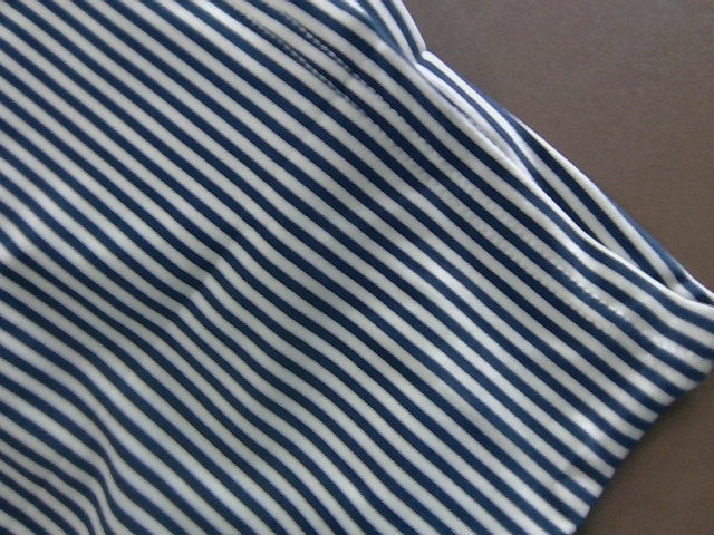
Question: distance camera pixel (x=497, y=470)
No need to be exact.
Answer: That's 14 centimeters.

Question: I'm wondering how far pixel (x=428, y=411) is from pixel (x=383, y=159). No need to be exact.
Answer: About 7 centimeters.

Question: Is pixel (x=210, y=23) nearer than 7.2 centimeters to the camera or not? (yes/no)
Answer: no

